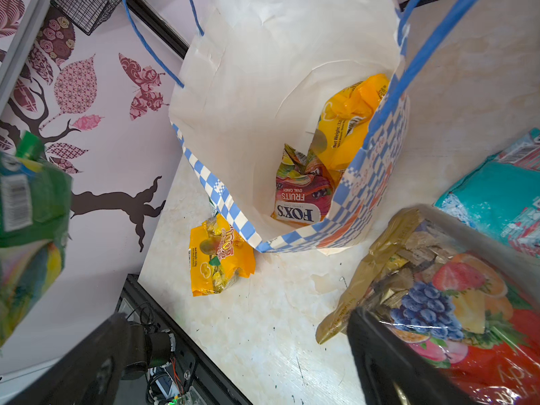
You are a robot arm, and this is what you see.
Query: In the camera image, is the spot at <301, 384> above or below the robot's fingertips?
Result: Below.
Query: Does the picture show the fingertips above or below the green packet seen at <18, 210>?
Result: Below.
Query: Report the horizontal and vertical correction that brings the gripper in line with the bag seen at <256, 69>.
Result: Right by 0.026 metres, up by 0.093 metres.
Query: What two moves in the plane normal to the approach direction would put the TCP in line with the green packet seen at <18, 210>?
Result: Left by 0.162 metres, up by 0.004 metres.
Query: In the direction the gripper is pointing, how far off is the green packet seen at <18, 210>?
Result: 0.079 metres.
